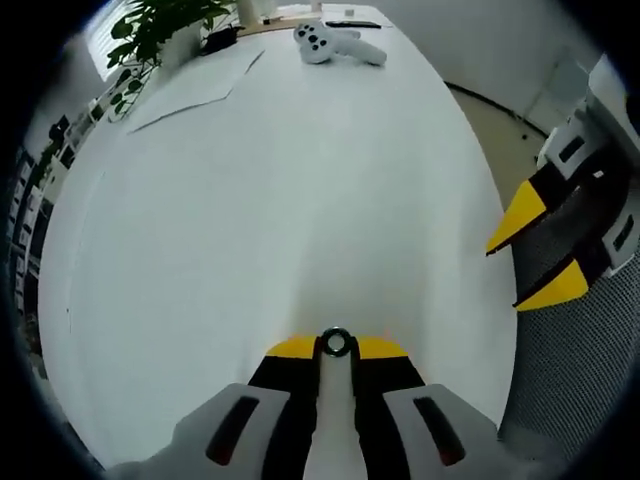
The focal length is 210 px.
The range from the camera to pixel (398, 172) is 6.5 inches.
The range from the camera to pixel (351, 76) is 8.8 inches.
The range from the camera to pixel (273, 207) is 6.1 inches.
The range from the camera to pixel (228, 240) is 5.8 inches.
The range from the camera to pixel (410, 186) is 6.4 inches.
The range from the camera to pixel (171, 364) is 4.4 inches.
The distance from the camera to pixel (210, 111) is 8.2 inches.
